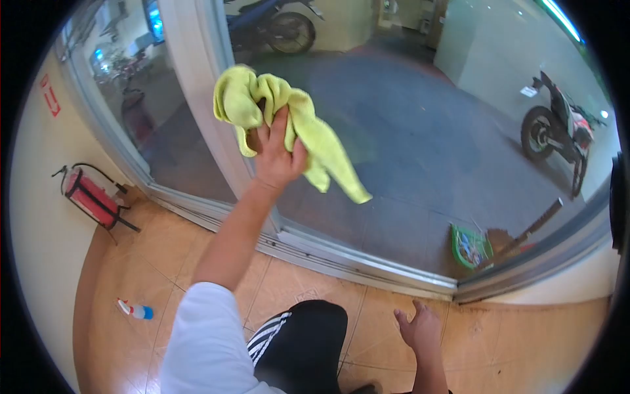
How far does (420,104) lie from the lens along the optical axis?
1498 mm

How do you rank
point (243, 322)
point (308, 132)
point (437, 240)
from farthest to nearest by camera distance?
point (437, 240) → point (243, 322) → point (308, 132)

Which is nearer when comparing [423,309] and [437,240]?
[423,309]

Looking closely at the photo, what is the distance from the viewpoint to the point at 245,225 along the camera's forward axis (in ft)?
1.098

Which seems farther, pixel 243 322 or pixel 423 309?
pixel 243 322

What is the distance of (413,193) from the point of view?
0.975 meters

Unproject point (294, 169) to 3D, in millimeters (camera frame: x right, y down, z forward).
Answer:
(-38, -53, 318)

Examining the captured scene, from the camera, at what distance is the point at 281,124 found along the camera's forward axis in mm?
264

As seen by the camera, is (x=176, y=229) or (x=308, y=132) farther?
(x=176, y=229)

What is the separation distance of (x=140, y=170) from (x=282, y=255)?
1.067 m

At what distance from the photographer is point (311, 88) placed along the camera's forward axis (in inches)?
63.69

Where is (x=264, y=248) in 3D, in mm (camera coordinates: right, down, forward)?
(-230, 190, 819)

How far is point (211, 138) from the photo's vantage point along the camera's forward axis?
372mm

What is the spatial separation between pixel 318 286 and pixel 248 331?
335mm

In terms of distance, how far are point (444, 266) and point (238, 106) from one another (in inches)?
37.59

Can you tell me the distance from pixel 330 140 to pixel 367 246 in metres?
0.658

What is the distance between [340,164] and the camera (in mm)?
265

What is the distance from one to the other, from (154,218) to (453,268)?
5.422ft

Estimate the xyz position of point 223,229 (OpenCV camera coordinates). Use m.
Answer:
(-0.170, 0.047, 0.328)

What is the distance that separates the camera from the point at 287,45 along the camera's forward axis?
170.8 centimetres

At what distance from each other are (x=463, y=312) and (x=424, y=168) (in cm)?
84.7

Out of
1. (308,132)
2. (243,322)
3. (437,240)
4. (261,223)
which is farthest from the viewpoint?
(437,240)

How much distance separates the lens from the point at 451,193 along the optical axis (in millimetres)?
988
